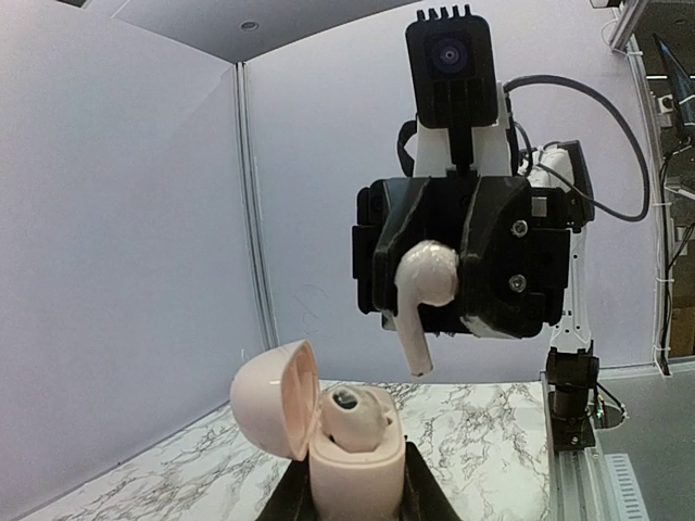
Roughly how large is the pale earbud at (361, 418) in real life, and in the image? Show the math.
Real span ≈ 1.4 cm
Endpoints: (321, 418), (386, 418)
Span in the image = 386 − 321 = 65 px
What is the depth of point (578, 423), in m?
0.49
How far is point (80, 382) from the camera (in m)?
0.52
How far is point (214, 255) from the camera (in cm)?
88.2
